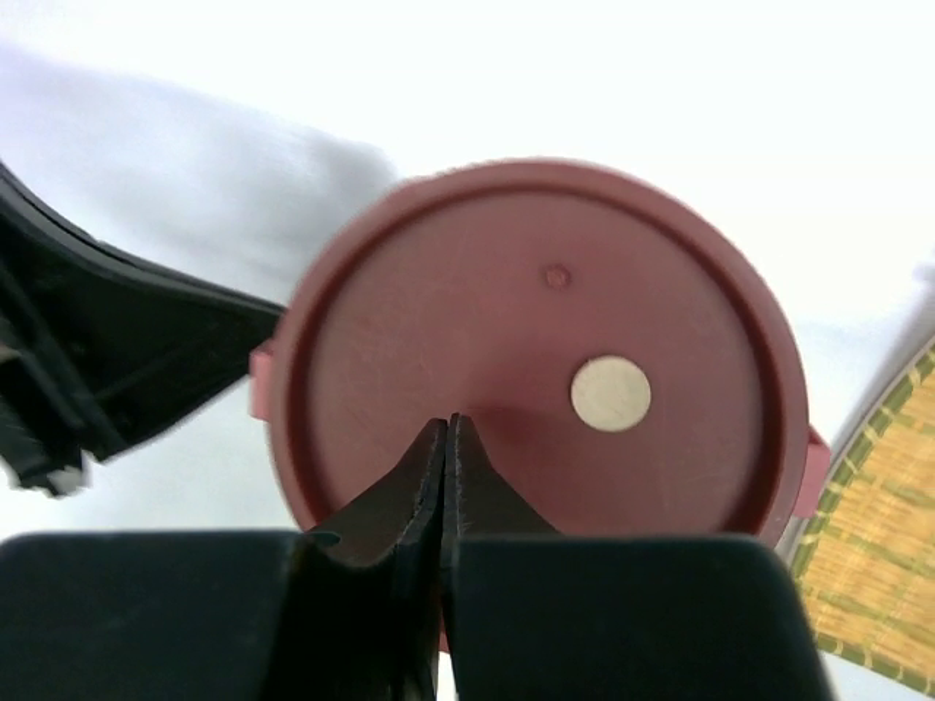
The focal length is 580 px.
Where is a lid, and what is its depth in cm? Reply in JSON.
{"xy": [547, 300], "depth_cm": 14.8}
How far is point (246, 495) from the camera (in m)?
0.365
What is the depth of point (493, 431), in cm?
15.6
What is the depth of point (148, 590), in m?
0.032
